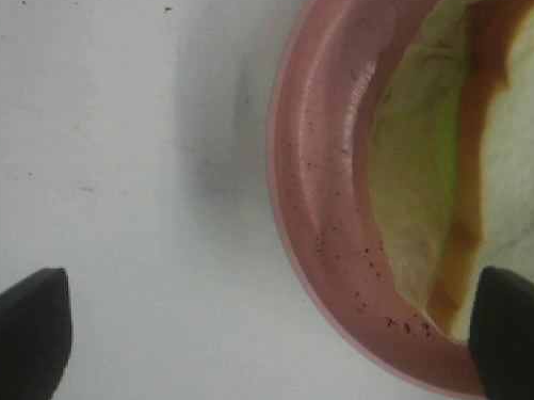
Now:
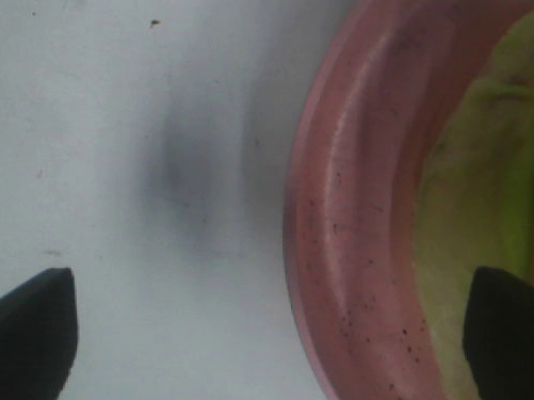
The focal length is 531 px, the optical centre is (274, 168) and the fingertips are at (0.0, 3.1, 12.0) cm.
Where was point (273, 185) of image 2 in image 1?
[260, 135]
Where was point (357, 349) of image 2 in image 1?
[329, 263]
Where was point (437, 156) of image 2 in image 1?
[384, 104]
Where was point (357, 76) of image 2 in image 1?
[321, 45]
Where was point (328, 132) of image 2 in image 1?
[300, 89]
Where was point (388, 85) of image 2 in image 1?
[347, 54]
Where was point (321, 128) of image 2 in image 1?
[293, 86]
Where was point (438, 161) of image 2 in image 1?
[385, 108]
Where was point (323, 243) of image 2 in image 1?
[299, 178]
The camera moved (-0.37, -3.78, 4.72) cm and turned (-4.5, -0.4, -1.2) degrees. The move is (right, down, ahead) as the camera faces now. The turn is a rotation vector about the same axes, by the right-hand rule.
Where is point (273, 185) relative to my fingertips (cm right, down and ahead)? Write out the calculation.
In image 1: (260, 135)
Lens distortion: small
Corrected for the turn = (260, 135) rotated by (4.5, 0.4, 1.2) degrees = (265, 93)
Shift in y = 93 - 185 = -92 px
Pixels from centre = 93 - 168 = -75 px
Depth = (focal length * move down - pixels from centre * move ahead) / shift = (531 * (-3.78) - (-75) * 4.72) / (-92) = (-2007.18 - (-354)) / (-92) = -1653.18 / (-92) = 18.0 cm
Right of the camera = (x - centre x) * depth / focal length = (273 - 274) * 18.0 / 531 = 0.0 cm
Down from the camera = (y - centre y) * depth / focal length = (185 - 168) * 18.0 / 531 = 0.6 cm
From the fingertips = (right, down, depth) - fingertips = (0.0, 0.6, 18.0) - (0.0, 3.1, 12.0) = (0.0, -2.5, 6.0) cm
Between the fingers? no
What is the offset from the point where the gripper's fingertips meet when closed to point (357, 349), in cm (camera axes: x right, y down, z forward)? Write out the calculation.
In image 1: (329, 263)
Lens distortion: small
Corrected for the turn = (329, 263) rotated by (4.5, 0.4, 1.2) degrees = (331, 222)
Shift in y = 222 - 349 = -127 px
Pixels from centre = 222 - 168 = 54 px
Depth = (focal length * move down - pixels from centre * move ahead) / shift = (531 * (-3.78) - 54 * 4.72) / (-127) = (-2007.18 - 254.88) / (-127) = -2262.06 / (-127) = 17.8 cm
Right of the camera = (x - centre x) * depth / focal length = (357 - 274) * 17.8 / 531 = 2.8 cm
Down from the camera = (y - centre y) * depth / focal length = (349 - 168) * 17.8 / 531 = 6.1 cm
From the fingertips = (right, down, depth) - fingertips = (2.8, 6.1, 17.8) - (0.0, 3.1, 12.0) = (2.8, 3.0, 5.8) cm
Between the fingers? no
